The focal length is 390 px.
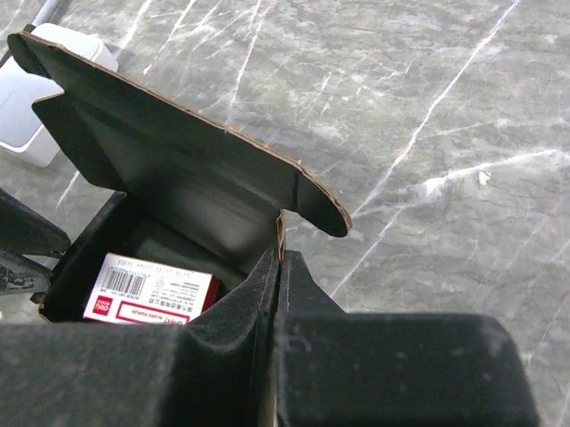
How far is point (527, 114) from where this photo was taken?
0.24m

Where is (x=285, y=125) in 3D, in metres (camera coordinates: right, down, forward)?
(0.001, -0.061, 0.267)

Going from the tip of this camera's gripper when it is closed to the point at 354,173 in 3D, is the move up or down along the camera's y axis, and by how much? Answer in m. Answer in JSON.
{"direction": "up", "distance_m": 0.044}

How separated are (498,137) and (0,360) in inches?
10.57

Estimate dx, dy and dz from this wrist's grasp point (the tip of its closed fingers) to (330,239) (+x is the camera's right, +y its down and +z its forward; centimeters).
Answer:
(2.8, -0.2, 8.3)

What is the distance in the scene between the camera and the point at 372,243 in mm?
228

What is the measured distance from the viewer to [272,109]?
27.4 cm

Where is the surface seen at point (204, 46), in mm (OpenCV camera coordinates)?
(-63, -132, 306)

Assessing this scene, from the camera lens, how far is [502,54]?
0.858ft

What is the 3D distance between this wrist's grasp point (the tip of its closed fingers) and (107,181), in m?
0.12

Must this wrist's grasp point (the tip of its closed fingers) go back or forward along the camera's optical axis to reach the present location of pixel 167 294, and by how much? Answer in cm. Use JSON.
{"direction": "forward", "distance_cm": 6.6}

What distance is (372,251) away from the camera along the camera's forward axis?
8.91 inches

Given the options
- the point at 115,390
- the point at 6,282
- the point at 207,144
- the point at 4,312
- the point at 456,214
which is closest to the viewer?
the point at 115,390

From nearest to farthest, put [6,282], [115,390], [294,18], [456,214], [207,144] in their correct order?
1. [115,390]
2. [207,144]
3. [6,282]
4. [456,214]
5. [294,18]

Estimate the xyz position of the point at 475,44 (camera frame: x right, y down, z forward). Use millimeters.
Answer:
(136, -120, 268)

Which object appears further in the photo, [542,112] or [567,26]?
[567,26]

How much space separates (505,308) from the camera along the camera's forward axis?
204 mm

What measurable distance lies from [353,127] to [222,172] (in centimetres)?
14.2

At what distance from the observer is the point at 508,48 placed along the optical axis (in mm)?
262

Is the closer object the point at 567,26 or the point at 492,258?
the point at 492,258

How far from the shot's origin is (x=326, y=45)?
288 mm

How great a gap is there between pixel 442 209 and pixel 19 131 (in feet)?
0.95

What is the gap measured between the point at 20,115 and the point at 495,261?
12.92 inches

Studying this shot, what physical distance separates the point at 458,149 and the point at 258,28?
0.591ft

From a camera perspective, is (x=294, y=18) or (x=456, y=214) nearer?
(x=456, y=214)

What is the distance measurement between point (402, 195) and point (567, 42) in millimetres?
165

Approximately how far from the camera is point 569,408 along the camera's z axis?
0.18 meters
